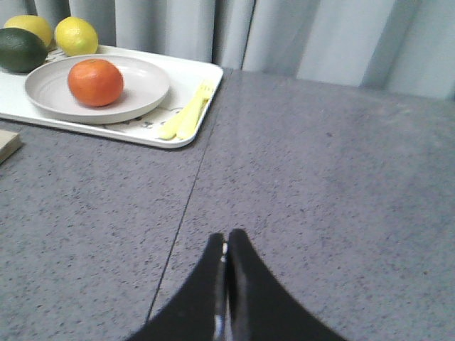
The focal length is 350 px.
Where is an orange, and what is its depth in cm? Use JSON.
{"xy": [95, 79], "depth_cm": 46.2}
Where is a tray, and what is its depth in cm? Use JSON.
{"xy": [187, 74], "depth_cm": 62.5}
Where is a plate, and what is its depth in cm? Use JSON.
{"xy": [146, 88], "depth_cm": 56.6}
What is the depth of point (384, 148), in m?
0.503
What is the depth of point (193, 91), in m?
0.574
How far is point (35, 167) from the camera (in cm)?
39.2
